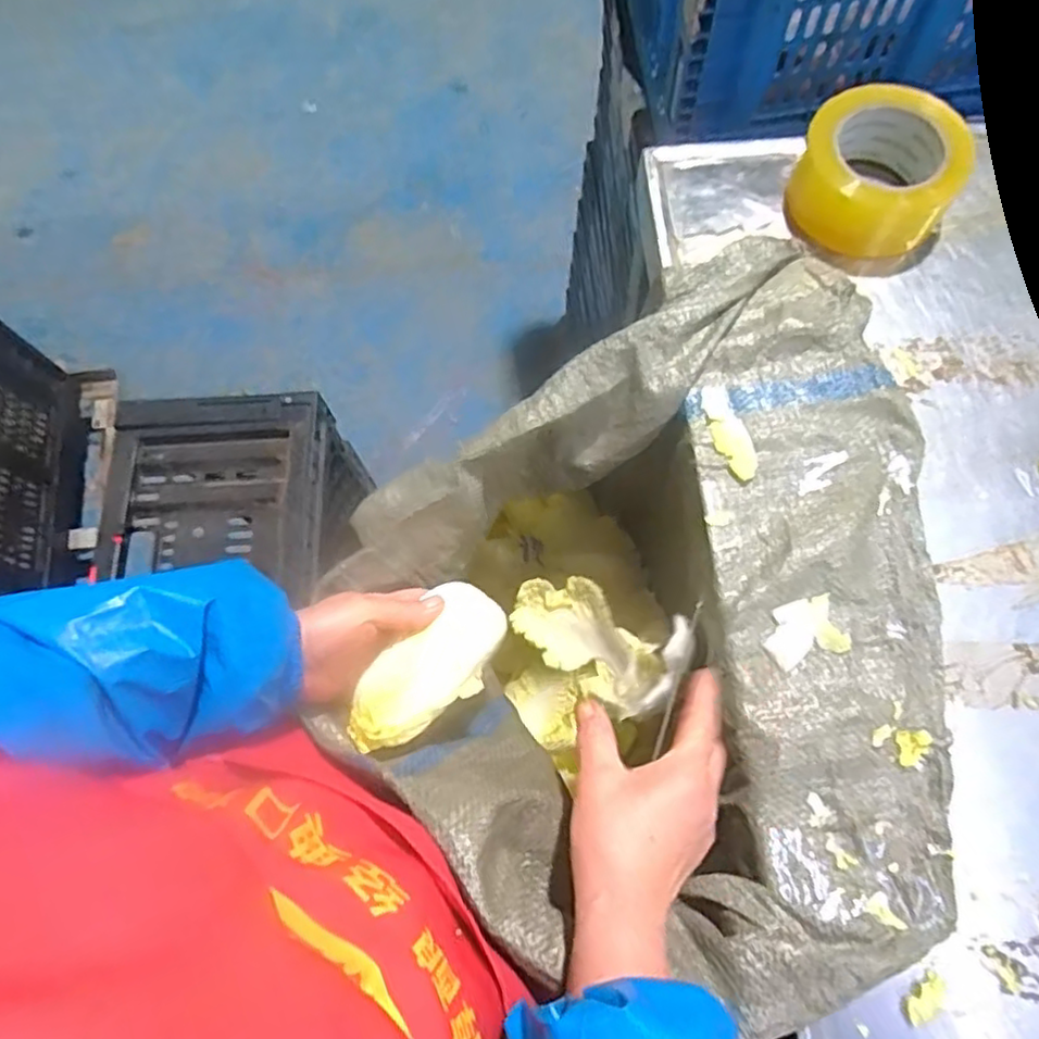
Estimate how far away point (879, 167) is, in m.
0.51
